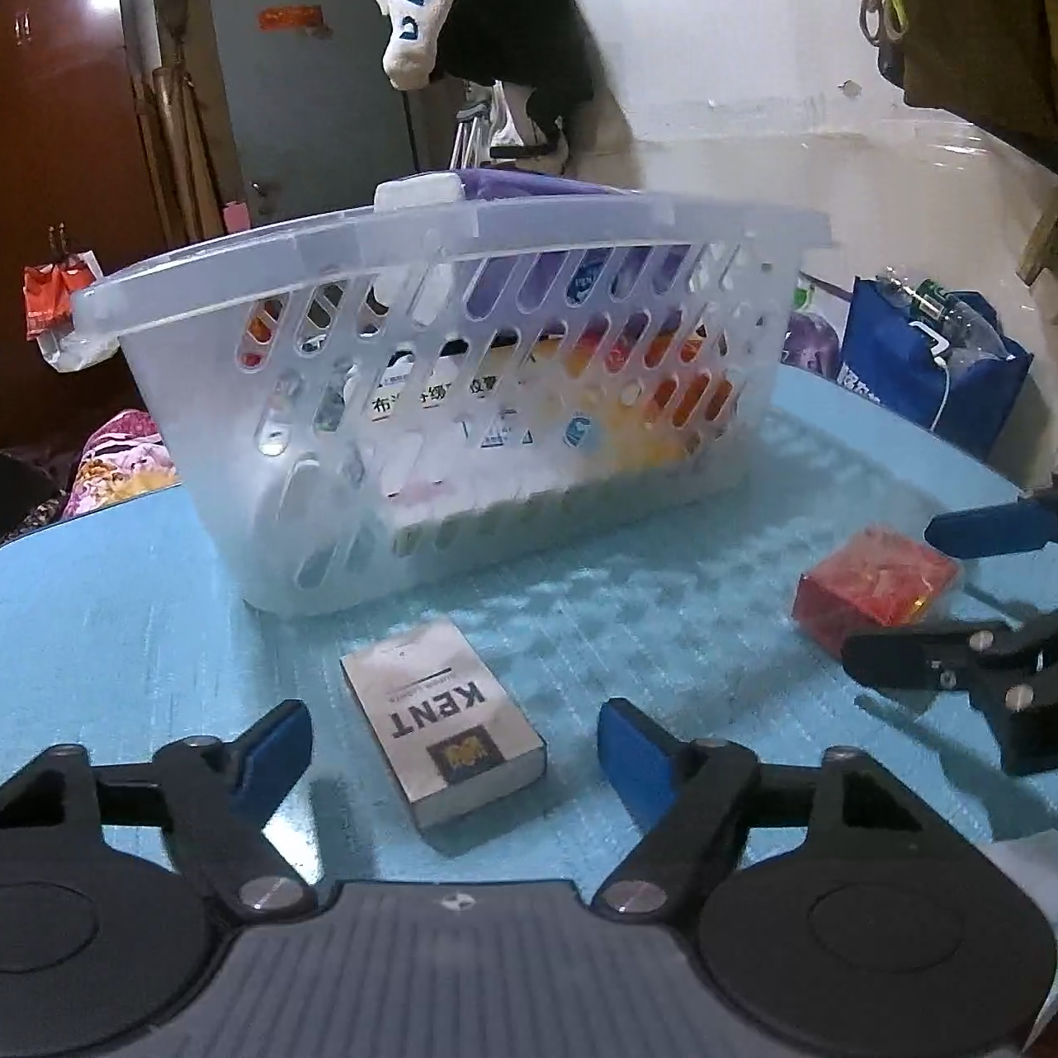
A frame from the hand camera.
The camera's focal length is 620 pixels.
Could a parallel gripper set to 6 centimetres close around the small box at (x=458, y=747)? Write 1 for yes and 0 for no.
1
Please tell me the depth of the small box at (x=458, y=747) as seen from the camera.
14.7 centimetres
